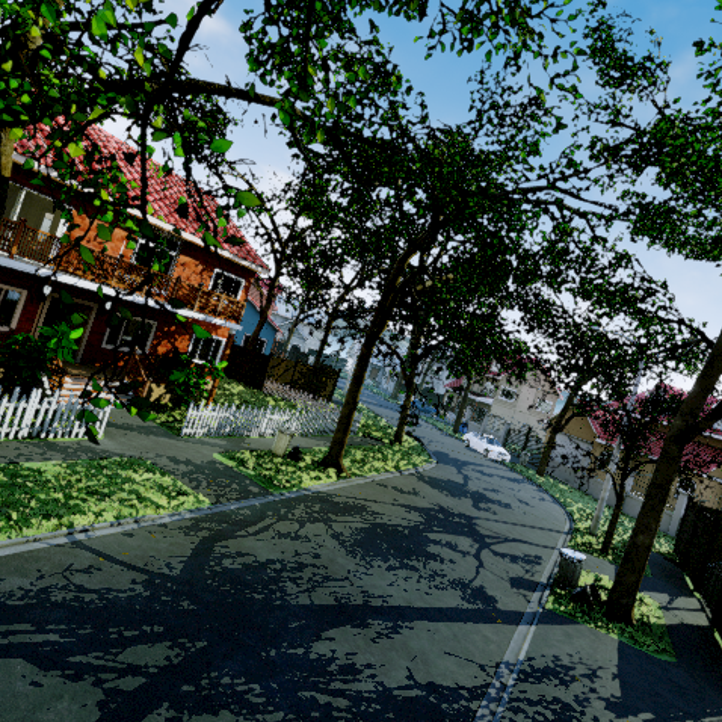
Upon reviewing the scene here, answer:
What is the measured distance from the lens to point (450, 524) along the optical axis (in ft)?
51.8

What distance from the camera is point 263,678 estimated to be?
6509 millimetres

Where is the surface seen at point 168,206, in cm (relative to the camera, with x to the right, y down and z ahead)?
(-779, -632, 1969)

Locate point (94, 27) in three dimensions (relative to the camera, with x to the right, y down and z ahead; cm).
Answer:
(-150, -188, 270)

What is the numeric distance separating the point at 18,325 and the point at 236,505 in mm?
9998

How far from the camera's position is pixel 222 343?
77.5 feet

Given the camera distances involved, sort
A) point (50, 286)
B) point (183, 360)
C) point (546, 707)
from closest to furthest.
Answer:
point (546, 707), point (50, 286), point (183, 360)

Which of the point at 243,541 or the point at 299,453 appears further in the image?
the point at 299,453

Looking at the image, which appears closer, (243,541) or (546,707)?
(546,707)

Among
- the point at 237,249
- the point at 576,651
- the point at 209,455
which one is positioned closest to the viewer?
the point at 576,651

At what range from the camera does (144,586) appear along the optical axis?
7.69 meters

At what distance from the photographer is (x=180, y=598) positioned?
766cm

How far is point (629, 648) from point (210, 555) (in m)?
9.04

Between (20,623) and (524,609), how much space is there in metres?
9.66

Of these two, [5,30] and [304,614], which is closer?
[5,30]

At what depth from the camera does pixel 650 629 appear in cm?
1180

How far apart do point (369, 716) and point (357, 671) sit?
831 mm

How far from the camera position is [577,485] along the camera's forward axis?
3262cm

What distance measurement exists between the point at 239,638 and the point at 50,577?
2853 millimetres

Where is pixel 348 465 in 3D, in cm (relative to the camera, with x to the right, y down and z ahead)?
(-47, 411, 1927)

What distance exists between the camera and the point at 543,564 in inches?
582

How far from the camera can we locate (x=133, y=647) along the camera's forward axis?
6.38 metres

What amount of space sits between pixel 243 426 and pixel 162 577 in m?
10.3
